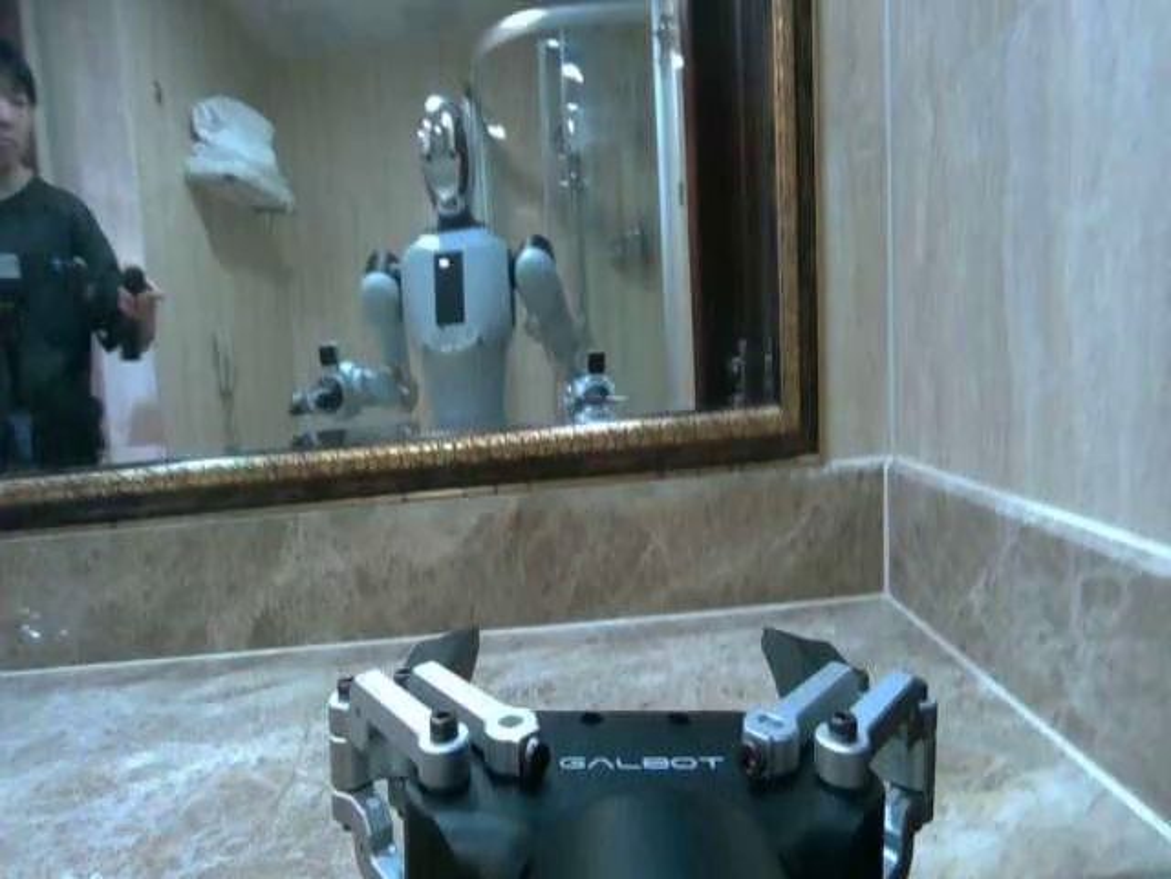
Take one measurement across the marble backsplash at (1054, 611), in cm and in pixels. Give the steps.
True span ≈ 13.6 cm
Endpoints: (999, 680), (1112, 541)
Span in the image = sqrt((1112 - 999)^2 + (680 - 541)^2) = 179 px
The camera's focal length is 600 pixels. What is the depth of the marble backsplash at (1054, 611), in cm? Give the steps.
Depth = focal length * true span / span in the image = 600 * 13.6 / 179 = 45.6 cm
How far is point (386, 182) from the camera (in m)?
2.773
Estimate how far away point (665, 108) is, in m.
2.152
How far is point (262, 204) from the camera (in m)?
2.646
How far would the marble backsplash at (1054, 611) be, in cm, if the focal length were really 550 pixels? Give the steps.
Depth = focal length * true span / span in the image = 550 * 13.6 / 179 = 41.8 cm
